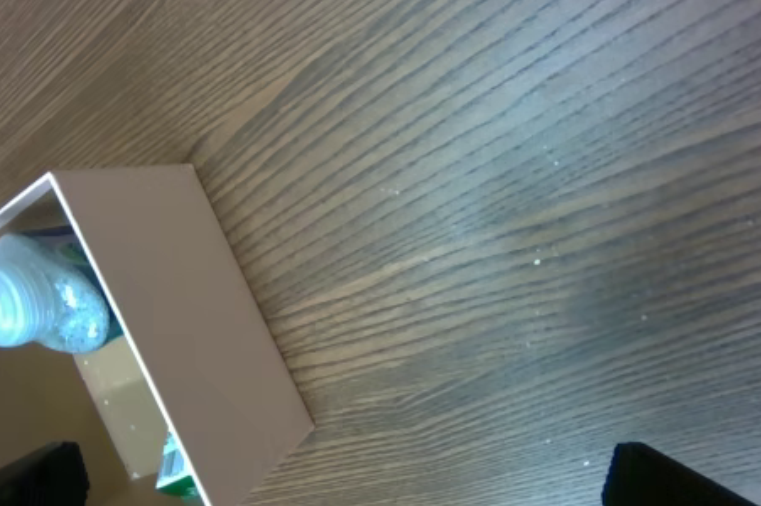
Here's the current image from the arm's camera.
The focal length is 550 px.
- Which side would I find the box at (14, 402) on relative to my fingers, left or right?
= left
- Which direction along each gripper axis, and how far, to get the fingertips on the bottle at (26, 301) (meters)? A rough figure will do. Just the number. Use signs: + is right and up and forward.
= -0.15, -0.05, 0.15
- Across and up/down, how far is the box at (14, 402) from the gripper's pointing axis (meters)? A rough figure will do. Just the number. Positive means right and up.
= -0.23, -0.17
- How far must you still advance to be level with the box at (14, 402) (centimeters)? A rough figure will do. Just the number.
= 24
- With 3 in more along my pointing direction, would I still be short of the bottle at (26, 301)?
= yes
